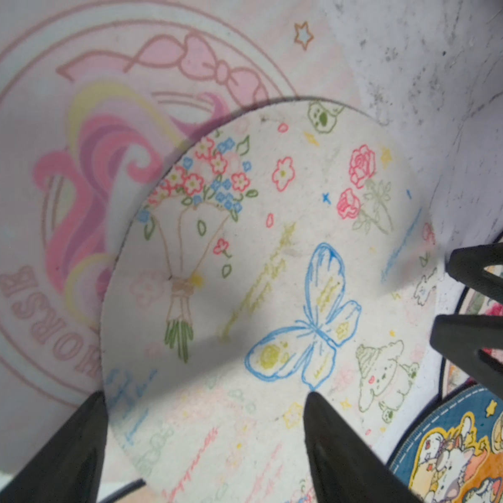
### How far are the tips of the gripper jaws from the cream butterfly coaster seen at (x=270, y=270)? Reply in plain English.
Straight-line range from the fingertips to the cream butterfly coaster seen at (x=270, y=270): 5.2 cm.

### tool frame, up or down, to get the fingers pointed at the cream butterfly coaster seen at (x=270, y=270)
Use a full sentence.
In the gripper frame, pointing straight at the cream butterfly coaster seen at (x=270, y=270) requires the gripper to move up.

